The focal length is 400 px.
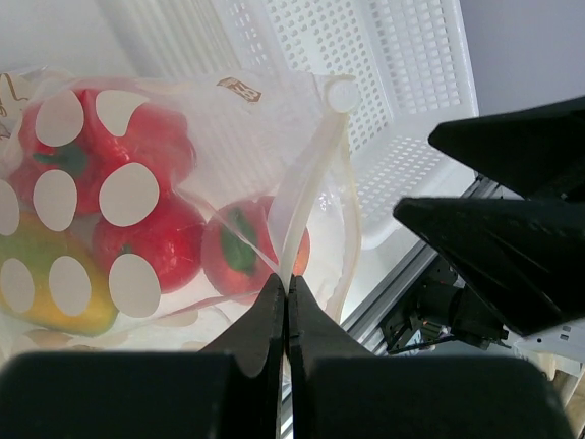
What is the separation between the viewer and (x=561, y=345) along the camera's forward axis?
452 mm

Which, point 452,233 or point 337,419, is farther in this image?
point 452,233

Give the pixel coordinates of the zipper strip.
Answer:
[310,182]

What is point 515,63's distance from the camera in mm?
626

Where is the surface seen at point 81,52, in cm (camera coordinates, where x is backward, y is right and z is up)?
(-30.4, -16.0, 12.7)

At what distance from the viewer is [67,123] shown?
0.224 metres

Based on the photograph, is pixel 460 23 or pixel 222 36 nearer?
pixel 222 36

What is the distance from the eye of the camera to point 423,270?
2.036 feet

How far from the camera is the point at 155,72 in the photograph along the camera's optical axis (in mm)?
340

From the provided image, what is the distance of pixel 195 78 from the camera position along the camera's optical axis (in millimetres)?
361

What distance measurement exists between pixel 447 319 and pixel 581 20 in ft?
1.483

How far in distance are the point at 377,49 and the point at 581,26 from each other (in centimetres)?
30.0

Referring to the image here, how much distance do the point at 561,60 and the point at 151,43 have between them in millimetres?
579

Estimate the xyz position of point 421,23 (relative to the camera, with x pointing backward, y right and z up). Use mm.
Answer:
(-464, 150, 227)

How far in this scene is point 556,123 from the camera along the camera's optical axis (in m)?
0.192

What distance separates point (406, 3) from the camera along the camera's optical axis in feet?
1.519

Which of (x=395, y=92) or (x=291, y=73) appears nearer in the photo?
(x=291, y=73)

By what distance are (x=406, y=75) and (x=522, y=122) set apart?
341 millimetres
